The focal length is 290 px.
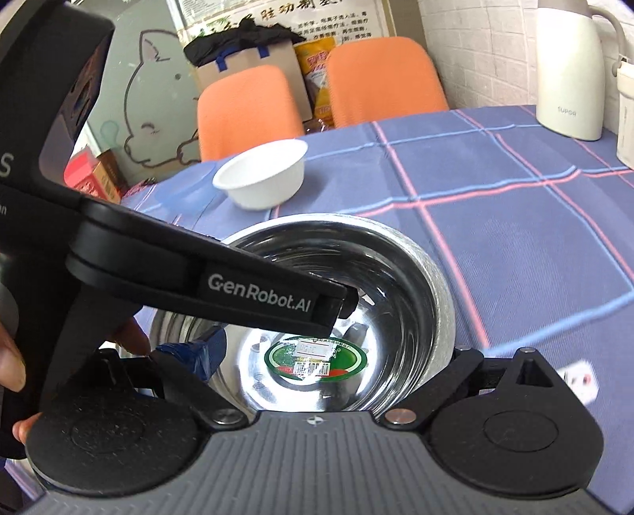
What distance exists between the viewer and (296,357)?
140 millimetres

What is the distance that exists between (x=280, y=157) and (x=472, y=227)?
25.0 centimetres

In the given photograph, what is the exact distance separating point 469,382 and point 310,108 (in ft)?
4.016

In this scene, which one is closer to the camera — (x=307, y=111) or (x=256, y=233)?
(x=256, y=233)

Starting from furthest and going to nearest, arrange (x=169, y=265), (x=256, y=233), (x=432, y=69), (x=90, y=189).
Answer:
(x=432, y=69) > (x=90, y=189) > (x=256, y=233) > (x=169, y=265)

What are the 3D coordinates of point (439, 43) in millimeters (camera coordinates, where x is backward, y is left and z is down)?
(-904, -504, -883)

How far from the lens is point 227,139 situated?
2.952 ft

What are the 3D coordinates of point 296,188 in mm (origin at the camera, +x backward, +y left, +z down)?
(-329, 24, -78)

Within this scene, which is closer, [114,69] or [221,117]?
[221,117]

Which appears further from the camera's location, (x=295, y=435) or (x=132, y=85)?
(x=132, y=85)

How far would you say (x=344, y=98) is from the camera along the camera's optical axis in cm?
83.1

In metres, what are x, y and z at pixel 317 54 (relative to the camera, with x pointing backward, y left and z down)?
(-1.060, -0.001, -0.882)

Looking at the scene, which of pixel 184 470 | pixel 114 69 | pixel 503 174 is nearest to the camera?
pixel 184 470

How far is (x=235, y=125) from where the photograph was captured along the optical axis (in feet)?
2.870

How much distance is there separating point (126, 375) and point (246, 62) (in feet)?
4.121

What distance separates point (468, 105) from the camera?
88.5cm

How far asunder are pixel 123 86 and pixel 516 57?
1.783 metres

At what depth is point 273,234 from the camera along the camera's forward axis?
0.552ft

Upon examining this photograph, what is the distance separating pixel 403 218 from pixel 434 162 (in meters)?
0.121

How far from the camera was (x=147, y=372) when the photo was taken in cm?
7.7

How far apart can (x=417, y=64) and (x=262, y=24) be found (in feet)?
2.481

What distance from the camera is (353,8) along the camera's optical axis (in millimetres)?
958

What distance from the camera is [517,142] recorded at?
0.323 m
